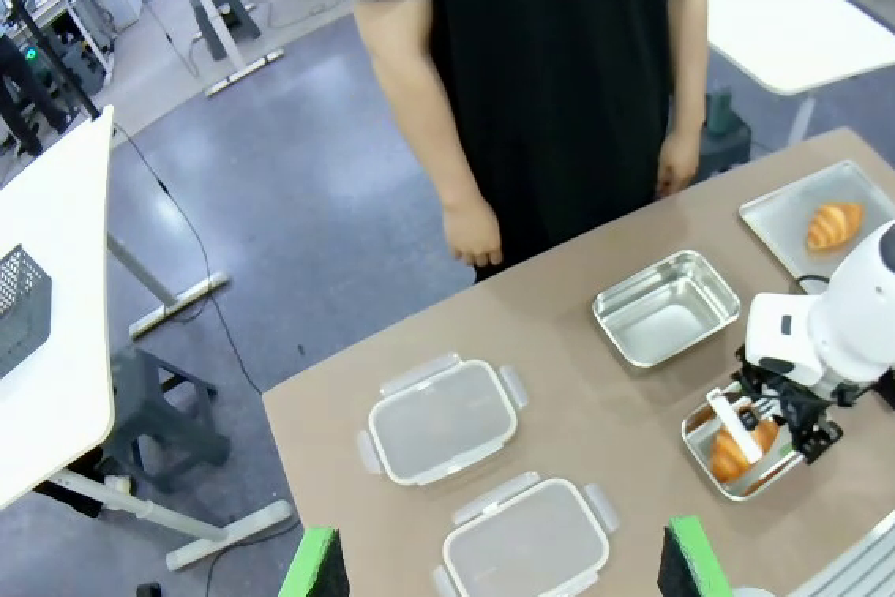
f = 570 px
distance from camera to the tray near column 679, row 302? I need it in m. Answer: about 0.81 meters
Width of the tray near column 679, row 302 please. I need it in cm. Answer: about 13 centimeters
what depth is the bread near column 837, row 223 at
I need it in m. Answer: about 0.78 meters
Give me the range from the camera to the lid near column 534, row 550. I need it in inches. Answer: about 27 inches
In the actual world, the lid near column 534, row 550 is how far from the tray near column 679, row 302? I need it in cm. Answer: about 41 centimeters
